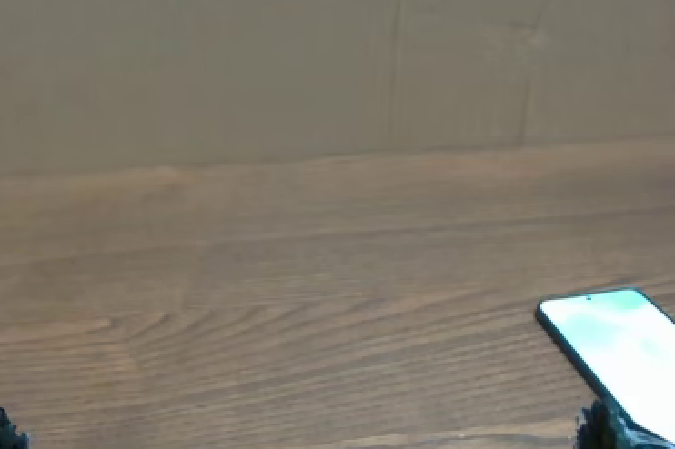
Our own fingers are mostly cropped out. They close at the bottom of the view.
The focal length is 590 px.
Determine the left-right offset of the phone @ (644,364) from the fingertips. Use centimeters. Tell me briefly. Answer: Should be 19.3 cm right.
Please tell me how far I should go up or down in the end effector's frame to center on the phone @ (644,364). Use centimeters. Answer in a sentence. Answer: Move the gripper 14.3 cm down.
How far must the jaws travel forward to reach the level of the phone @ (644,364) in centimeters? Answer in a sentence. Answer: I'd say 19.6 cm.
